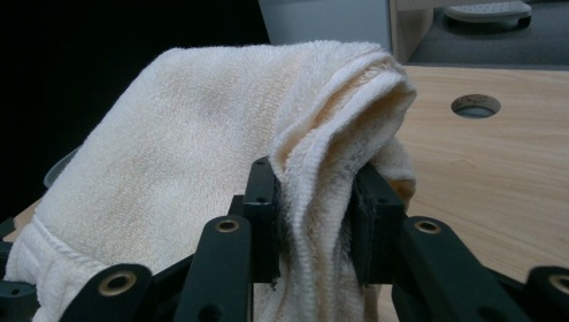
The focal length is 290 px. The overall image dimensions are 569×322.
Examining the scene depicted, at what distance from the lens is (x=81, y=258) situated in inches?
4.10

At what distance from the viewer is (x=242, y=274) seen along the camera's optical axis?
0.054m

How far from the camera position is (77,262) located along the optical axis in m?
0.104

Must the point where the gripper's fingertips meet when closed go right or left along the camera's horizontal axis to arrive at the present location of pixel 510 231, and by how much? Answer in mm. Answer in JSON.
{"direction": "right", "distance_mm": 171}

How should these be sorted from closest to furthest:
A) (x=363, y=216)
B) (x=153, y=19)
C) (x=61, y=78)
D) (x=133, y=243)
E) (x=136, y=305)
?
(x=136, y=305) < (x=363, y=216) < (x=133, y=243) < (x=61, y=78) < (x=153, y=19)

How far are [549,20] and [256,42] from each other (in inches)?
56.33

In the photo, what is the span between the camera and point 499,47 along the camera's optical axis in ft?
4.512

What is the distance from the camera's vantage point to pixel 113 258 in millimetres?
101

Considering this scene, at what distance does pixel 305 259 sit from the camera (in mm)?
74

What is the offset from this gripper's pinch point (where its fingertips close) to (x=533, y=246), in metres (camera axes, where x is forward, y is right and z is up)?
(0.105, 0.178, -0.058)

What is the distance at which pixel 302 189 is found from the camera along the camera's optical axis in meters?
0.075

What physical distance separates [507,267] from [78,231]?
26.7 centimetres

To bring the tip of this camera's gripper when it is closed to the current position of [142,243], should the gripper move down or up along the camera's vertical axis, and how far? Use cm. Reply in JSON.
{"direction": "down", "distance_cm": 2.2}

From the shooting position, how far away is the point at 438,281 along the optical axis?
5.0 cm

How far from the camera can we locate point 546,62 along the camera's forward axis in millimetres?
1206

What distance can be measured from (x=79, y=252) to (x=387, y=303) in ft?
0.567

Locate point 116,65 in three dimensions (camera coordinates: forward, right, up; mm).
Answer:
(1067, -618, 352)

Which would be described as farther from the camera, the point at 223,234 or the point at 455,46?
the point at 455,46

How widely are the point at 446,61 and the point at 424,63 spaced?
3.80 inches

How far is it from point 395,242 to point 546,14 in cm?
203.4

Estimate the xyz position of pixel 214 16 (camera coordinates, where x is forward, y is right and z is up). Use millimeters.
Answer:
(1318, -317, 653)

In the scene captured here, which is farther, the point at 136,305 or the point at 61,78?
the point at 61,78

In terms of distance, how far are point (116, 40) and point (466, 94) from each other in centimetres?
113.9

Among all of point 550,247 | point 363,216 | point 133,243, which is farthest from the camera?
point 550,247

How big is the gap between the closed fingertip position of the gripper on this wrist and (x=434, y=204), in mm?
203

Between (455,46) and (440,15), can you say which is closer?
(455,46)

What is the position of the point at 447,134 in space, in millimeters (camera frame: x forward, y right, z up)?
(322, 181, 29)
